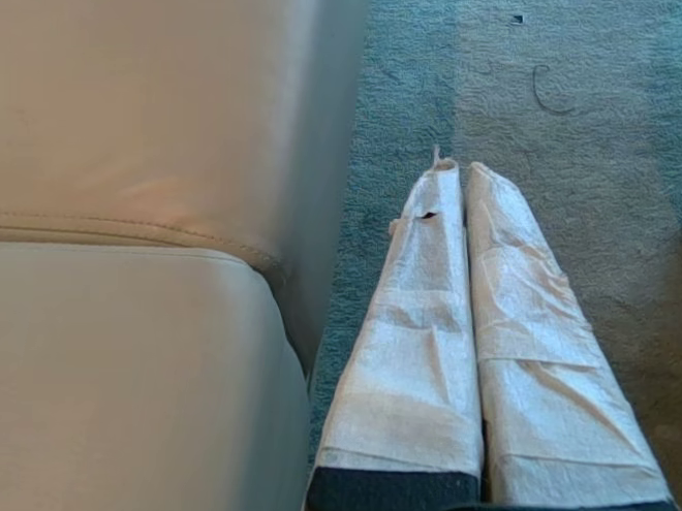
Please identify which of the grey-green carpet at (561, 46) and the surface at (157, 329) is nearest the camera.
the surface at (157, 329)
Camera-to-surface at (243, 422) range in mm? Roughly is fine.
approx. 321 mm
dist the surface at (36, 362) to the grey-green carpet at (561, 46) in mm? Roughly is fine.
approx. 876 mm
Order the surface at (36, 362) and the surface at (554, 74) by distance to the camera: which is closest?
the surface at (36, 362)
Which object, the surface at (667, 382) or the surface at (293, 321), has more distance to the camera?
the surface at (667, 382)
